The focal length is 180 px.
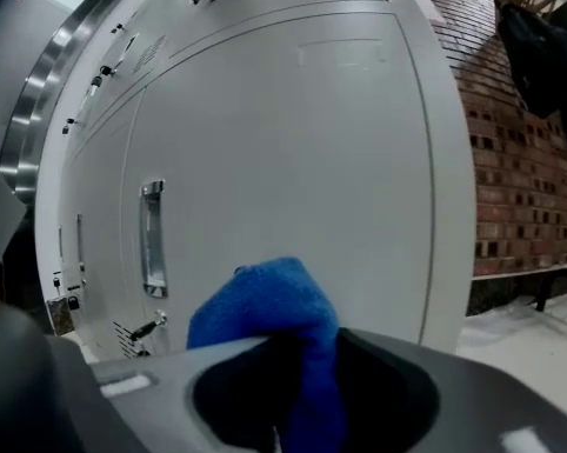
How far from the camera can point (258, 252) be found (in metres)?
0.117

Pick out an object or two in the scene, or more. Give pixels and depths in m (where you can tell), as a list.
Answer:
- door (292, 142): 0.109 m
- brick wall (528, 175)
- cloth (275, 305): 0.085 m

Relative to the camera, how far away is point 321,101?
10.3cm

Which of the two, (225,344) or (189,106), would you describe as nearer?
(225,344)

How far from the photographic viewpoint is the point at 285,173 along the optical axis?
111mm

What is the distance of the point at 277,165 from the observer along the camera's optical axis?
113 mm

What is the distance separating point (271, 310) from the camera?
0.084 meters

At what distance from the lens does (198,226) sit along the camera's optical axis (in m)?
0.135

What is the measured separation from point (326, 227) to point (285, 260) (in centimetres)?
3.1

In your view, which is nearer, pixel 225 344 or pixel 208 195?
pixel 225 344

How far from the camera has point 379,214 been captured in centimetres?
9.1

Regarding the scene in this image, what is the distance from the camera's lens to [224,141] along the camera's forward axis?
128 mm

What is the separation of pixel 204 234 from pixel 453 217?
16.8 cm

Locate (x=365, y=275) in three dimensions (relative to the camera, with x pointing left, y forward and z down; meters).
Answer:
(-0.047, 0.093, 0.029)

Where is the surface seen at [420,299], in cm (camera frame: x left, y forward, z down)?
(-8.0, 8.1, 4.3)

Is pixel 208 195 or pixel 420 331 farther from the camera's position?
pixel 208 195

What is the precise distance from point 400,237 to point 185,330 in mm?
192

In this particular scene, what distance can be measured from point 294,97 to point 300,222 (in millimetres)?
87
